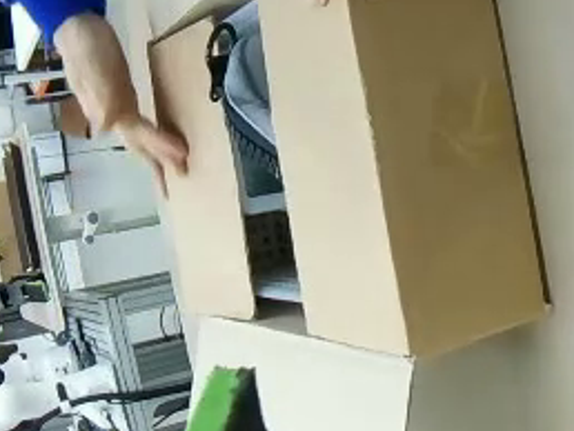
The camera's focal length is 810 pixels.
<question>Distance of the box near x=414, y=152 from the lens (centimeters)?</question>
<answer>About 41.6 cm.</answer>
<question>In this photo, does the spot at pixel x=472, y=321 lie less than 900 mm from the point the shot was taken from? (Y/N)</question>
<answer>Y</answer>
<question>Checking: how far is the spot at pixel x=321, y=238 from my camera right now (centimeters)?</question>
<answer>Its depth is about 46.4 cm.</answer>
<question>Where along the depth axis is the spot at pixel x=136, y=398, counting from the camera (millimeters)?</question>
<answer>2211 mm from the camera.</answer>
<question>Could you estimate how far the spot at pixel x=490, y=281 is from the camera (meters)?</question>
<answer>About 0.434 m from the camera.</answer>
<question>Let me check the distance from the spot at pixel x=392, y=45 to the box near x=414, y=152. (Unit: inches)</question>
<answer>Around 2.3 in.</answer>
